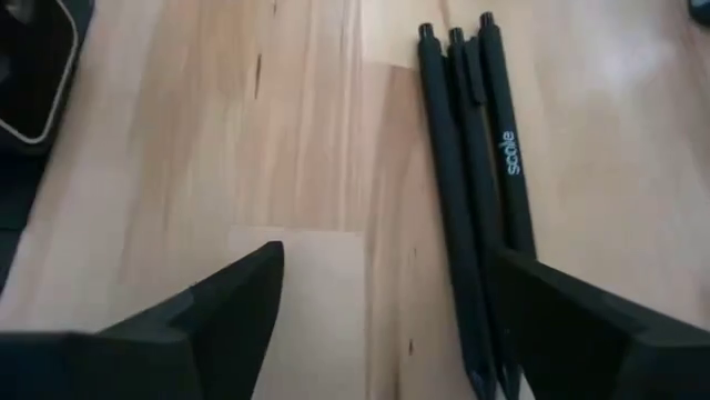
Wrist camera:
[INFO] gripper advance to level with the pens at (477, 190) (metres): 0.030
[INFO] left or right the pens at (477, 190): right
